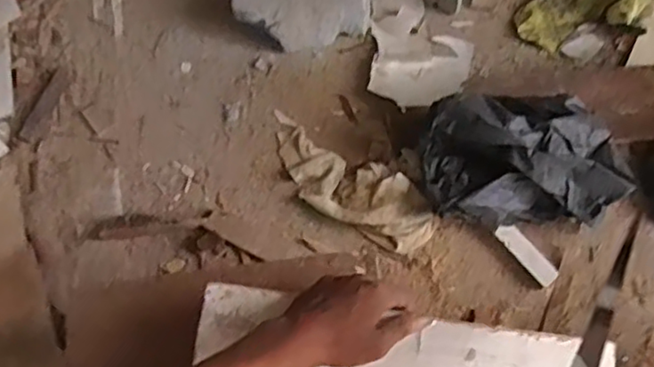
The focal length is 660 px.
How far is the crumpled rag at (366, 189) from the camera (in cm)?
94.2
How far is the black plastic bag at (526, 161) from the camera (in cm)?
90.0
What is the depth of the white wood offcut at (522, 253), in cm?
90.1
